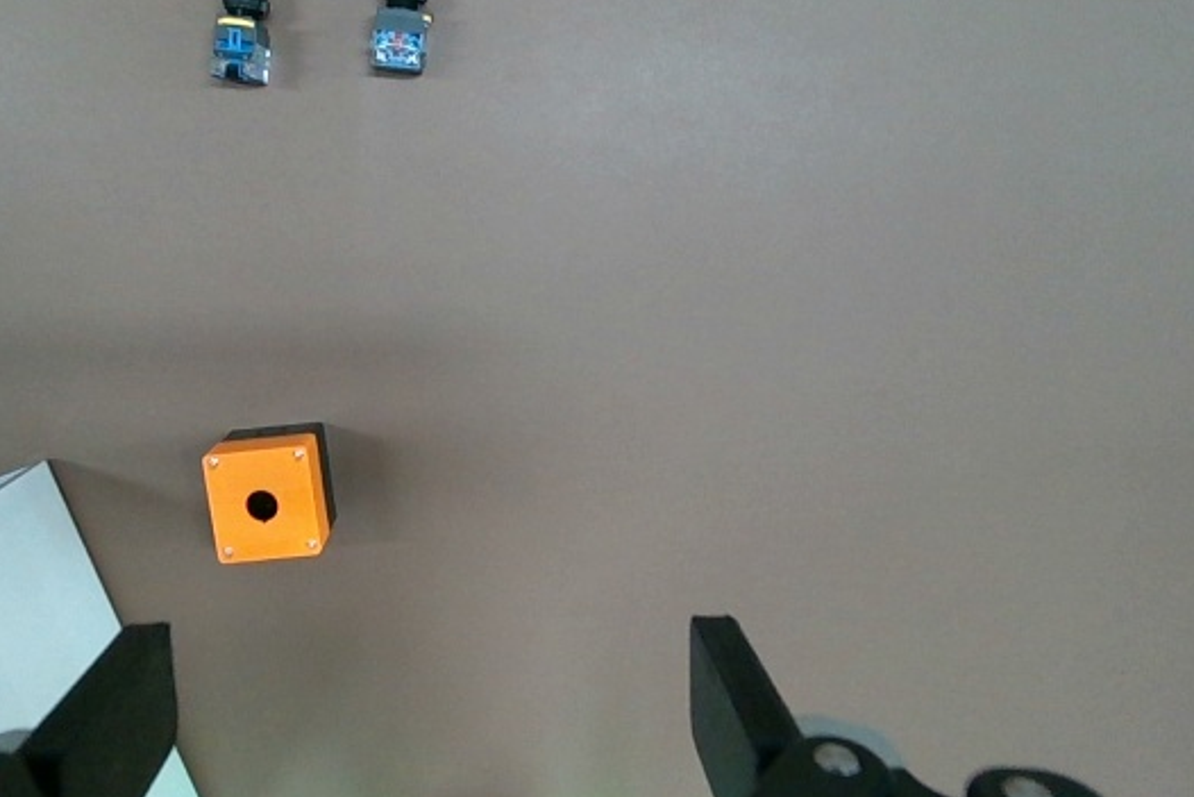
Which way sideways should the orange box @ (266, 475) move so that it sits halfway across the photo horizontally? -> right
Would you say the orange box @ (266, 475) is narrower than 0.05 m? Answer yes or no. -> no
